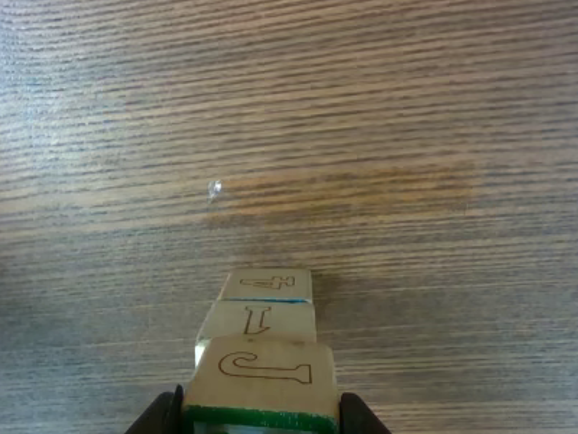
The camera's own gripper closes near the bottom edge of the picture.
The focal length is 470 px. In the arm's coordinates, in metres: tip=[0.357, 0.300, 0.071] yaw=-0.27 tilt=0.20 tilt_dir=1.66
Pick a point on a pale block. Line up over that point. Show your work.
Pale block: pixel (275, 285)
Going straight down, the gripper lands at: (259, 415)
Error right in the image ≈ -0.001 m
Error up in the image ≈ 0.006 m
Image right, in the arm's axes = (cos(yaw), sin(yaw)) = (cos(-0.27), sin(-0.27)) = (0.964, -0.267)
Image up, in the arm's axes = (-sin(yaw), cos(yaw)) = (0.267, 0.964)
Move = error right * image right + error up * image up = -0.001 * (0.964, -0.267) + 0.006 * (0.267, 0.964) = (0.001, 0.006) m
Target = tip + move = (0.357, 0.300) + (0.001, 0.006) = (0.358, 0.306) m
Length of the move = sqrt(0.001^2 + 0.006^2) = 0.006 m
Lined up already (within 0.02 m)? 0.006 < 0.02, so yes
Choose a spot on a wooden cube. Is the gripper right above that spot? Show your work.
Wooden cube: pixel (262, 394)
Going straight down, the gripper lands at: (259, 415)
Error right in the image ≈ 0.000 m
Error up in the image ≈ 0.006 m
Image right, in the arm's axes = (cos(yaw), sin(yaw)) = (cos(-0.27), sin(-0.27)) = (0.964, -0.267)
Image up, in the arm's axes = (-sin(yaw), cos(yaw)) = (0.267, 0.964)
Move = error right * image right + error up * image up = 0.000 * (0.964, -0.267) + 0.006 * (0.267, 0.964) = (0.002, 0.006) m
Target = tip + move = (0.357, 0.300) + (0.002, 0.006) = (0.359, 0.306) m
Length of the move = sqrt(0.002^2 + 0.006^2) = 0.006 m
Lined up (within 0.02 m)? 0.006 < 0.02, so yes
